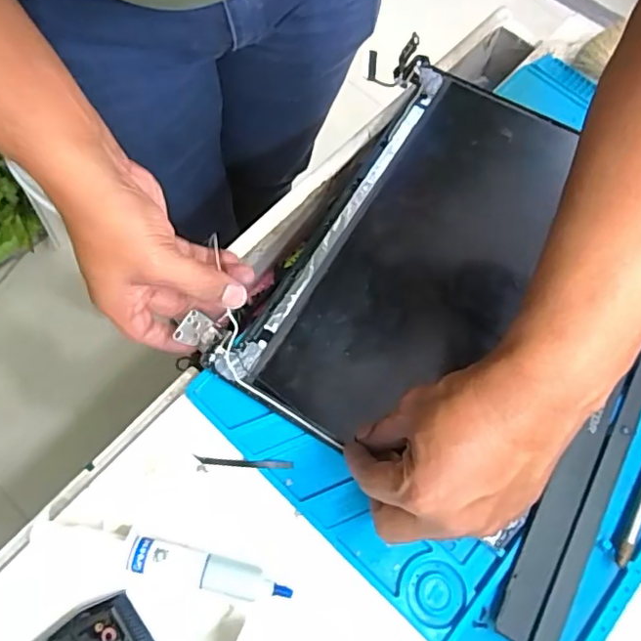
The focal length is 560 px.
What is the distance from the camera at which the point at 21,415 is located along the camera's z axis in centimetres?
113.5

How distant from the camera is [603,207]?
0.284 meters

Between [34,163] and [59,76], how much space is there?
6.0 centimetres

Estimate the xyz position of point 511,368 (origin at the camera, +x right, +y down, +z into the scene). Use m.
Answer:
(0.104, 0.025, 0.308)

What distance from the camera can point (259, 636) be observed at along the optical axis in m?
0.367

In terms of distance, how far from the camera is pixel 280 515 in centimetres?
40.3

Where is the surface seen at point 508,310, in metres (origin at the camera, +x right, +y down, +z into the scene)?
(0.150, -0.010, 0.448)

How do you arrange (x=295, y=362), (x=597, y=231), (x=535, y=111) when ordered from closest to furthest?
(x=597, y=231)
(x=295, y=362)
(x=535, y=111)

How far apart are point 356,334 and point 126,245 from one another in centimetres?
18.5

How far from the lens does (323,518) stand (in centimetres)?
40.3

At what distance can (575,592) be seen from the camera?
38.6cm

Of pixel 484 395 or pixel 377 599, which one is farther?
pixel 377 599

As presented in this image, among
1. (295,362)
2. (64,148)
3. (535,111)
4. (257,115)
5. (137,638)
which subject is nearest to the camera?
(64,148)

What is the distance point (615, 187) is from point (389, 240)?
210 mm

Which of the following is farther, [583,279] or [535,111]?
[535,111]

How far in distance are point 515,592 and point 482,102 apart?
1.376ft

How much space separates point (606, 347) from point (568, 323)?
0.023 metres

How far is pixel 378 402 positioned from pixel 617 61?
0.873 ft

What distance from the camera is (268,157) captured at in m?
0.717

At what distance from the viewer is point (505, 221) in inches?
19.44

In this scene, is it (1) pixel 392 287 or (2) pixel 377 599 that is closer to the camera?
(2) pixel 377 599

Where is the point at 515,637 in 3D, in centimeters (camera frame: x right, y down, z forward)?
(12.6, 20.2, 37.8)

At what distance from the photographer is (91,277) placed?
368 millimetres
